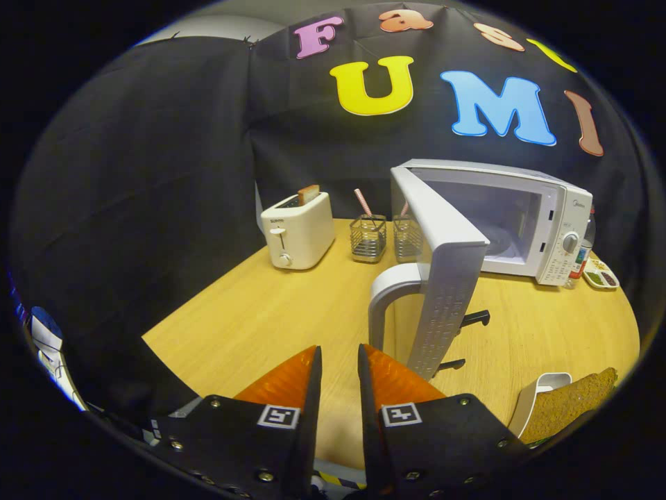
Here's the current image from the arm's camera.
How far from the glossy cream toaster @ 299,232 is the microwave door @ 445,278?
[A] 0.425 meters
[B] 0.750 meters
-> [A] 0.425 meters
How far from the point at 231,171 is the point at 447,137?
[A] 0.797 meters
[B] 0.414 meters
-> [A] 0.797 meters
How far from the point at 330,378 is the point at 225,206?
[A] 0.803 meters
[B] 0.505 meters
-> [A] 0.803 meters
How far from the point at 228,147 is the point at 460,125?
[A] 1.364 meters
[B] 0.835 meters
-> [B] 0.835 meters
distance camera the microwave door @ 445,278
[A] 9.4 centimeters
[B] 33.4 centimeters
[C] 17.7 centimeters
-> [A] 9.4 centimeters
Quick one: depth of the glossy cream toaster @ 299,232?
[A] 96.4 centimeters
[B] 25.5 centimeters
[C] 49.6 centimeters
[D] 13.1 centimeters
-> [C] 49.6 centimeters
